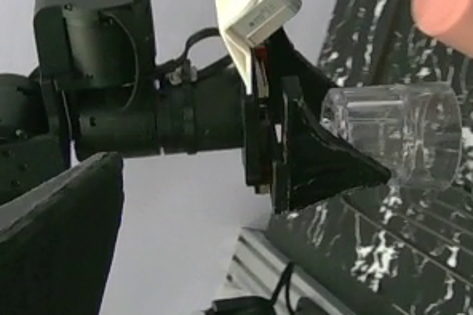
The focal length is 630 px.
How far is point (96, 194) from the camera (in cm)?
13.1
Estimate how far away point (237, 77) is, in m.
0.410
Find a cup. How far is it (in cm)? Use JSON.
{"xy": [408, 125], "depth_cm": 44.9}
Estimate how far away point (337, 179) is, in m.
0.429
